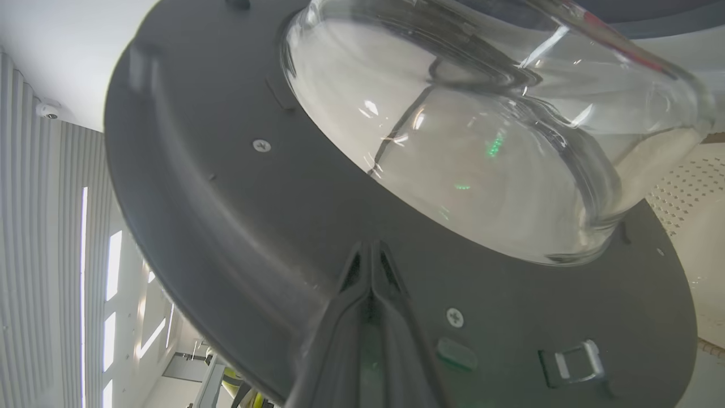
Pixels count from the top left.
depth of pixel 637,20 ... 9 inches
